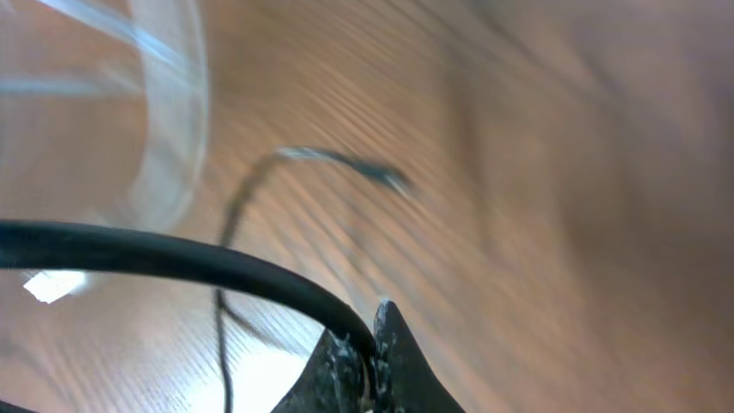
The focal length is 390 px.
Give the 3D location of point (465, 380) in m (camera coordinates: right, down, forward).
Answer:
(0.057, 0.102, 0.228)

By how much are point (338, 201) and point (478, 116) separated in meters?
0.11

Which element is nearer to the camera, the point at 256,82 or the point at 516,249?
the point at 516,249

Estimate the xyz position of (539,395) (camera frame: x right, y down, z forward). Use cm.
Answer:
(9.6, 10.6, 21.8)

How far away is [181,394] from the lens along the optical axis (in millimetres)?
266

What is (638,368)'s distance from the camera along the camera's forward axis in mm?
211

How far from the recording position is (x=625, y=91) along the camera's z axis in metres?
0.25

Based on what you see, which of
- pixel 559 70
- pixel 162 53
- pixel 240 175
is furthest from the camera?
pixel 162 53

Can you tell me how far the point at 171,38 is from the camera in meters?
0.35

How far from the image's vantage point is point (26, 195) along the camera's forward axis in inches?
13.67

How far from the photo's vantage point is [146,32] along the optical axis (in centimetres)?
36.5

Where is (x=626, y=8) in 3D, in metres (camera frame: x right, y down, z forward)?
(0.175, -0.133, 0.263)

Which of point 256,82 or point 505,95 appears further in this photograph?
point 256,82

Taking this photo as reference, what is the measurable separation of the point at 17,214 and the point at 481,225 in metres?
0.40

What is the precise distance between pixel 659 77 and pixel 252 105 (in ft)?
0.94

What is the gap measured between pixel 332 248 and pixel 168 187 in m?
0.15

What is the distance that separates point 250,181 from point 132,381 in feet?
0.55

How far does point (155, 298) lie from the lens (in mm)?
289

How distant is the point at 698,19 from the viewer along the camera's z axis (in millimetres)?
251

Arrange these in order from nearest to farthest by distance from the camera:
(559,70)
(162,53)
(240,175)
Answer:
(559,70) → (240,175) → (162,53)

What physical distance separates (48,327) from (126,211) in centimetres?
11.1

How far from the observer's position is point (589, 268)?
8.99 inches
